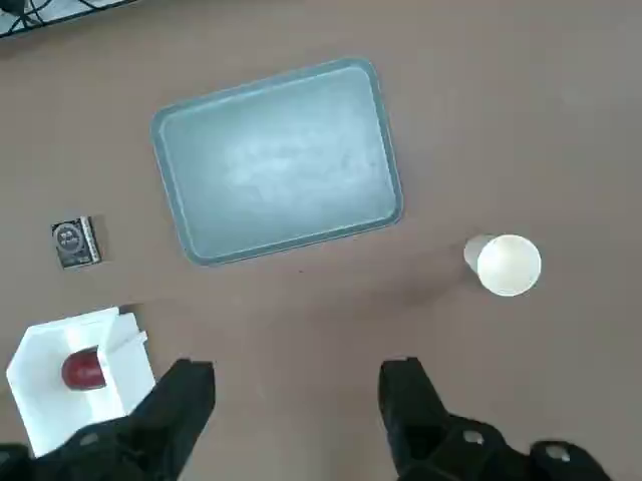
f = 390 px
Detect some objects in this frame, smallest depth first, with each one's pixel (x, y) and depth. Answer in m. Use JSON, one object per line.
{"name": "white paper cup", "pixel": [505, 265], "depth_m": 0.486}
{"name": "dark red fruit", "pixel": [81, 371], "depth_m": 0.585}
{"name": "blue-gray tray", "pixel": [295, 158], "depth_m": 0.588}
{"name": "white open box", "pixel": [51, 413], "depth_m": 0.596}
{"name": "small black electronic device", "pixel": [76, 247], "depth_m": 0.608}

